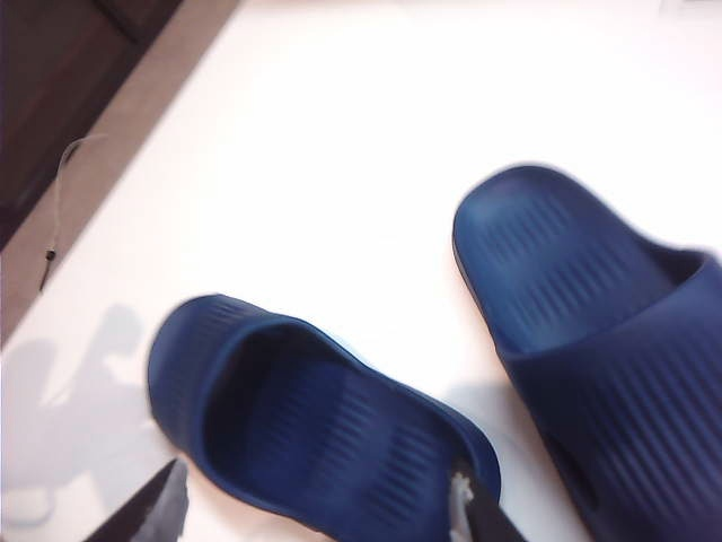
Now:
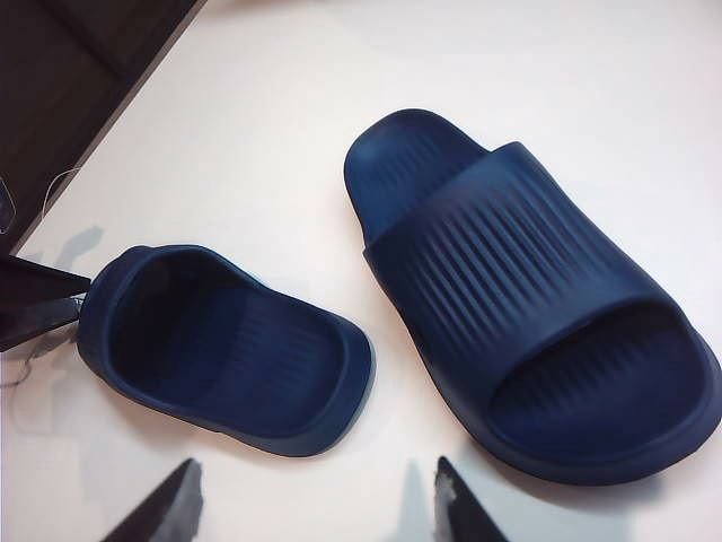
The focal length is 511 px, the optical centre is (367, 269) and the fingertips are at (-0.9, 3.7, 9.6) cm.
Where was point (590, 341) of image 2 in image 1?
out of view
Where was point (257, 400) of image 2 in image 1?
[368, 511]
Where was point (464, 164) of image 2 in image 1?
[618, 254]
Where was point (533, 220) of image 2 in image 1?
out of view
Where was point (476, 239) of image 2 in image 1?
[680, 391]
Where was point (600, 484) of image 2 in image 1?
out of view
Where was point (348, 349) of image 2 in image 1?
[477, 464]
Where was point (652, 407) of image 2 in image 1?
out of view
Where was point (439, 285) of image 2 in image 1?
[625, 437]
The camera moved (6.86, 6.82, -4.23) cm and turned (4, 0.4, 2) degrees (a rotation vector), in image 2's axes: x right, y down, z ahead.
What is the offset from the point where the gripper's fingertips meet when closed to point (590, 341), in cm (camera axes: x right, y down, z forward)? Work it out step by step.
Same point in image 1: out of view, so can't triangulate
Depth by eye ≈ 23.5 cm
Right of the camera = (x - centre x) × depth / focal length = (590 - 367) × 23.5 / 511 = 10.3 cm
Down from the camera = (y - centre y) × depth / focal length = (341 - 269) × 23.5 / 511 = 3.3 cm
Offset = (right, down, depth) - fingertips = (10.3, 3.3, 23.5) - (-0.9, 3.7, 9.6) = (11.2, -0.4, 13.9) cm
If I closed now, would that point be between the fingertips? no
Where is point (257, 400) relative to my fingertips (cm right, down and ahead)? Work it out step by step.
Same point in image 1: (368, 511)
Lens distortion: small
With the camera's turn undone = (368, 511) rotated by (-4, -0.4, -2) degrees = (374, 556)
Shift in y = 556 - 400 = 156 px
Pixels from centre = 556 - 269 = 287 px
Depth = (focal length × move down - pixels from centre × move ahead) / shift = (511 × 6.82 - 287 × (-4.23)) / 156 = (3485.02 - (-1214.01)) / 156 = 4699.03 / 156 = 30.1 cm
Right of the camera = (x - centre x) × depth / focal length = (257 - 367) × 30.1 / 511 = -6.5 cm
Down from the camera = (y - centre y) × depth / focal length = (400 - 269) × 30.1 / 511 = 7.7 cm
Offset = (right, down, depth) - fingertips = (-6.5, 7.7, 30.1) - (-0.9, 3.7, 9.6) = (-5.6, 4.0, 20.5) cm
If I closed now, would that point be between the fingertips? no
